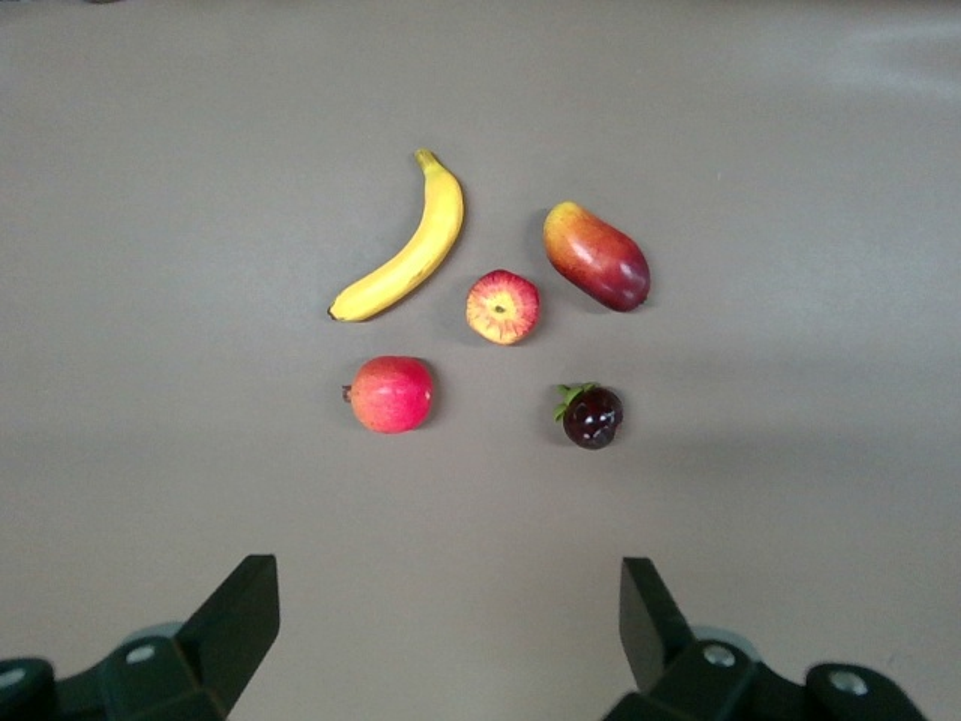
Prompt: Side offset from my fingertips to the banana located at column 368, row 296? (Unit: inches)
Response: Left 4.1 inches

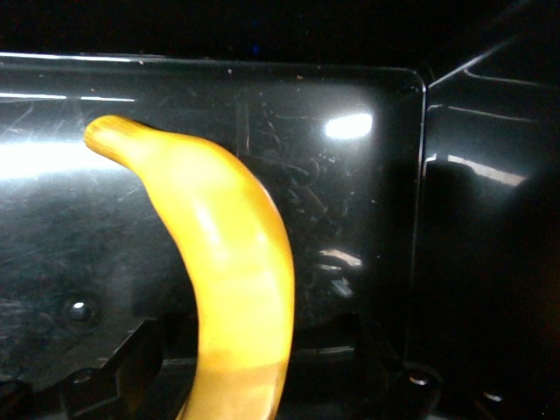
Prompt: Side offset from my fingertips to the banana? (Unit: inches)
Response: Left 0.4 inches

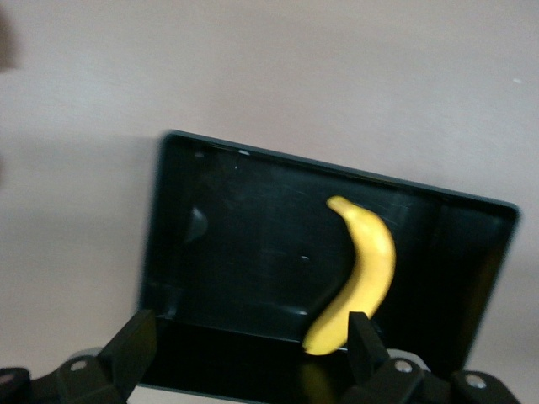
Prompt: Side offset from my fingertips to the banana? (Unit: inches)
Response: Right 4.4 inches

